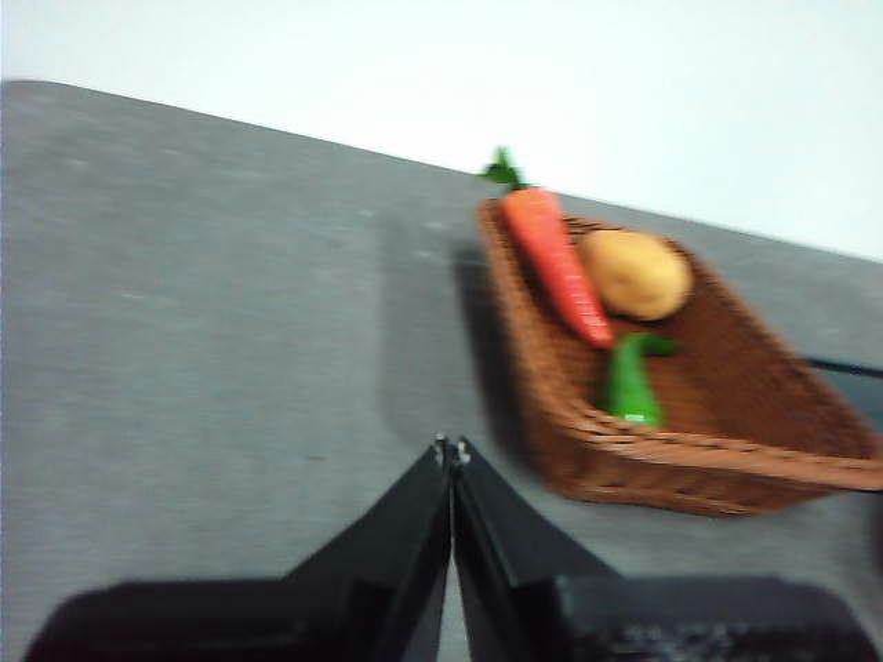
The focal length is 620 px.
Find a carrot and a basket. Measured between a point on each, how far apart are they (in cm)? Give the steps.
Carrot: at (531, 210), depth ≈ 46.3 cm
Basket: at (709, 458), depth ≈ 27.6 cm
Difference across the image ≈ 15.5 cm
Depth difference = 46.3 - 27.6 = 18.7 cm
Total distance = √(difference across the image² + depth difference²) = √(15.5² + 18.7²) = 24.3 cm
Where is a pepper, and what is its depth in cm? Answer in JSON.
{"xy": [632, 403], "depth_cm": 33.7}
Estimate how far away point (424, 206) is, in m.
0.628
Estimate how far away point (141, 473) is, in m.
0.264
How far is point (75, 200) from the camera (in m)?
0.445
